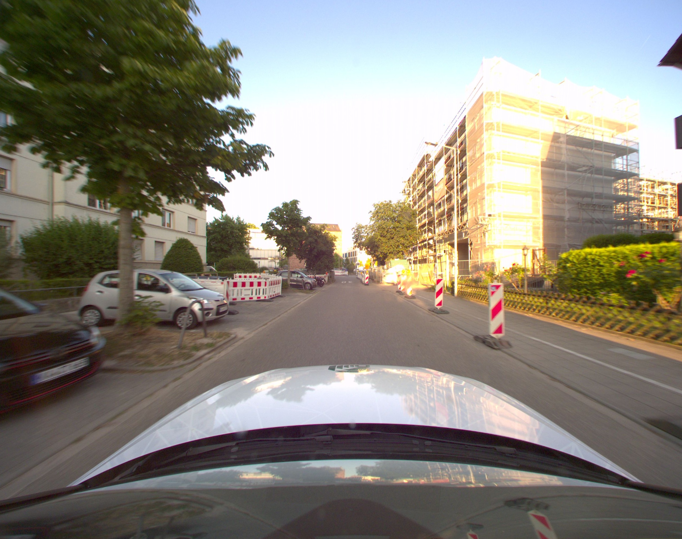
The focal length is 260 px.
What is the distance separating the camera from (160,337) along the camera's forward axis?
207 inches

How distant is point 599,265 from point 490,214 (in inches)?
326

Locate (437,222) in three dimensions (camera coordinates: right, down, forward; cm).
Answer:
(1077, -526, 2997)

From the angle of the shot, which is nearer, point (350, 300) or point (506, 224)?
point (350, 300)

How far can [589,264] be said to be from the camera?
9663 mm

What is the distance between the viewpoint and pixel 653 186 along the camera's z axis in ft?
144

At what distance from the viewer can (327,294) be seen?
17.1 m

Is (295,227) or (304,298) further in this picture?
(295,227)

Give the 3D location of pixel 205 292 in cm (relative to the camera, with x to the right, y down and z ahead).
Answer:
(-402, 69, 729)

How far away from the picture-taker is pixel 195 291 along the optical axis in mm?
7083

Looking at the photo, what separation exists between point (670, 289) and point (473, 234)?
1297 cm

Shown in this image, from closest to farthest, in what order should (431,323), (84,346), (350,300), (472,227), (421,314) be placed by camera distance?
(84,346)
(431,323)
(421,314)
(350,300)
(472,227)

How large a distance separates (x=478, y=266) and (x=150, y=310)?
60.1 feet

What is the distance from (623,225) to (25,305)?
32.0 meters

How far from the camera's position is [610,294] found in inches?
314

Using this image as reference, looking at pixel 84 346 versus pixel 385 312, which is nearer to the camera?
pixel 84 346

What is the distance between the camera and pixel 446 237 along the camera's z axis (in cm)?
2729

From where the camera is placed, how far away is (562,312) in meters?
7.33

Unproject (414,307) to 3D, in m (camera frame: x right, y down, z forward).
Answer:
(2.88, 1.64, 10.74)

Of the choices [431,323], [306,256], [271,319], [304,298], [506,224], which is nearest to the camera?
[431,323]

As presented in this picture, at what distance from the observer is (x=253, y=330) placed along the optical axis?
22.4ft

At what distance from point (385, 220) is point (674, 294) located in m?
27.7

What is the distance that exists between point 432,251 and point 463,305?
76.2 feet
